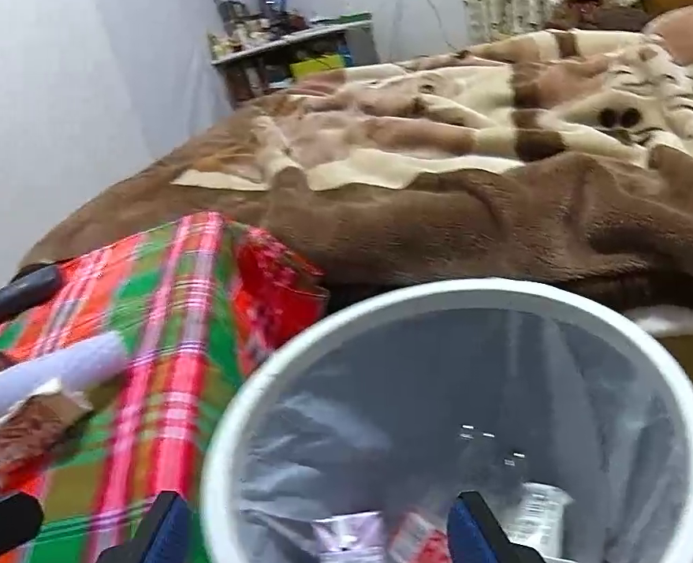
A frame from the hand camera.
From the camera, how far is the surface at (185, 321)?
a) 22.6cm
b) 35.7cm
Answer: b
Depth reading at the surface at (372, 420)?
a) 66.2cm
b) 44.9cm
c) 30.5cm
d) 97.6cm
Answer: c
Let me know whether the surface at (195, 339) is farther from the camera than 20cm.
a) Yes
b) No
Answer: a
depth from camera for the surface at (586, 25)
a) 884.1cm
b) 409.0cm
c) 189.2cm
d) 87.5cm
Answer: c
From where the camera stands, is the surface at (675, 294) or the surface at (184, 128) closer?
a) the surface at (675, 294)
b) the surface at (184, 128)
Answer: a
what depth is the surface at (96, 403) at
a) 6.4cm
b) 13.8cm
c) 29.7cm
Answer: c
